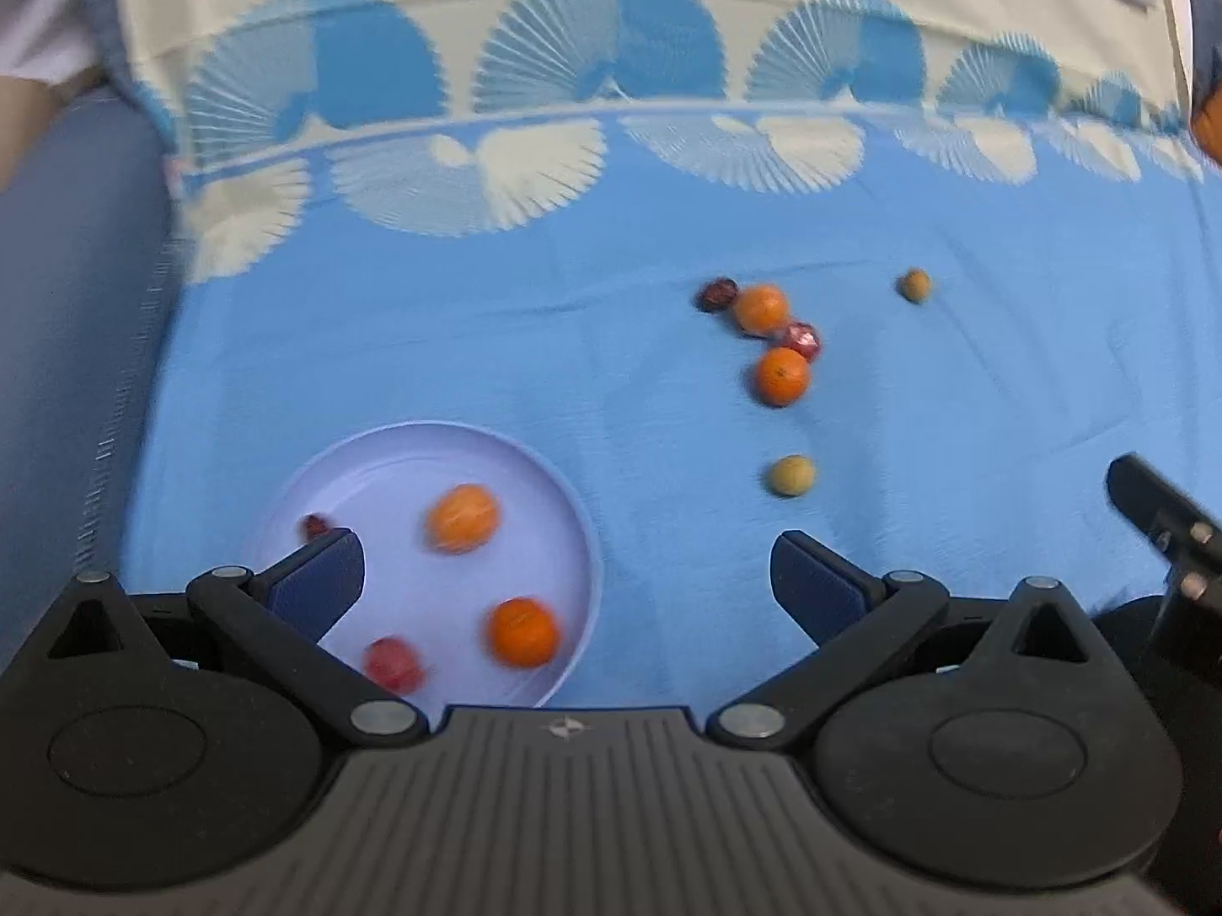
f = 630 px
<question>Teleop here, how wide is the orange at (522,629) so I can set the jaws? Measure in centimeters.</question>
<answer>3.6 centimeters</answer>
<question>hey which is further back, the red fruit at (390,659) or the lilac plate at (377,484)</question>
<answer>the lilac plate</answer>
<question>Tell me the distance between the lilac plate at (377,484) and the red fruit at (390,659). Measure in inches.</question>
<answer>4.5 inches</answer>
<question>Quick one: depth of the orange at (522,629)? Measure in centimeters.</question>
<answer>28.8 centimeters</answer>
